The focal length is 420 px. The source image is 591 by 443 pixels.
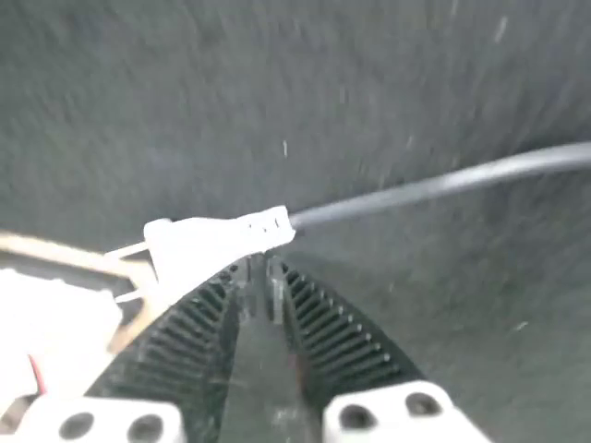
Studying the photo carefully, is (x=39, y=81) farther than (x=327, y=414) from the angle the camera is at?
Yes

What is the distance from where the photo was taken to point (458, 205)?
0.372 ft

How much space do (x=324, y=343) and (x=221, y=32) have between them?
0.07 meters

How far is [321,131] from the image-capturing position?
0.11 metres

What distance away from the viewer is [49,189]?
0.12 metres

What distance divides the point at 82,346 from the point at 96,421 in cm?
7.8

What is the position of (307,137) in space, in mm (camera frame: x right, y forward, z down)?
(4, 107, -20)

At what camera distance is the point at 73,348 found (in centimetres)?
13.9

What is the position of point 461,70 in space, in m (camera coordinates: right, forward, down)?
(0.039, 0.097, -0.033)

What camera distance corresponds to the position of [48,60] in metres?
0.10

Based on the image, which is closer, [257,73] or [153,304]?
[257,73]

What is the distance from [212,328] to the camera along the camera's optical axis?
9.7 centimetres

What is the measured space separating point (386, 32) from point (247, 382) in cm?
12.2

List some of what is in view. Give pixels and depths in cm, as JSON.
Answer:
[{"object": "white two-prong plug", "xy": [209, 245], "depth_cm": 12.2}]

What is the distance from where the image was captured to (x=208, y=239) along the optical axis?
0.398ft

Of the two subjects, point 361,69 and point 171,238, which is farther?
point 171,238

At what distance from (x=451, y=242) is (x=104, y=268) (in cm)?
10.4

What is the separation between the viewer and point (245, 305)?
0.12 metres
